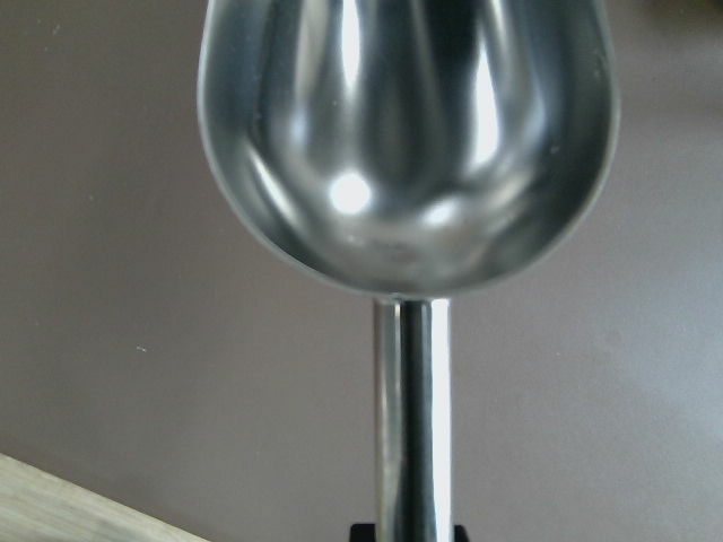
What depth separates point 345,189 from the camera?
9.3 cm

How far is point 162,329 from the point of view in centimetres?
31.1

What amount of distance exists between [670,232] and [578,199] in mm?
278

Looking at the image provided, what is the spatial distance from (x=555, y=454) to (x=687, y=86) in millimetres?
268

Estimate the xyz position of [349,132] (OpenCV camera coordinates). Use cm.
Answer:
(-0.2, -2.4, 9.2)

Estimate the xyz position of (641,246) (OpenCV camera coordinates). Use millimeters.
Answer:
(191, -16, 359)

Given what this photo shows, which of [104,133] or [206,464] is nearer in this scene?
[104,133]

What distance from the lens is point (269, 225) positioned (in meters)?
0.10

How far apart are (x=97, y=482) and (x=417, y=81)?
0.32 metres

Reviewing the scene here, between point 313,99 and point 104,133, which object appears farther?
point 104,133

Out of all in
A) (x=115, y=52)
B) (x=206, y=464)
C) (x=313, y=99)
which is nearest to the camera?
(x=313, y=99)

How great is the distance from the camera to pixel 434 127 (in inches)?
3.66

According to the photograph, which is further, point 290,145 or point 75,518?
point 75,518

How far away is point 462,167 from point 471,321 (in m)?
0.26

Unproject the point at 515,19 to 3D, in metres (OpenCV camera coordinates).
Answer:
(0.027, -0.045, 0.094)

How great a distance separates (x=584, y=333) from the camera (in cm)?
35.9

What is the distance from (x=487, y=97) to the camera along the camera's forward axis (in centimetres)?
9.4

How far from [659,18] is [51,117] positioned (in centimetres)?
38.0

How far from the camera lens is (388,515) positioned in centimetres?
7.6

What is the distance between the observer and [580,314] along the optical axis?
1.172 feet

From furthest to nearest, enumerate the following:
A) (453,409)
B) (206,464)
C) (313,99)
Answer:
(453,409) > (206,464) > (313,99)

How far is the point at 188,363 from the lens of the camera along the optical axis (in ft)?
1.03

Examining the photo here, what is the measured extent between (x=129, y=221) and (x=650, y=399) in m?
0.37
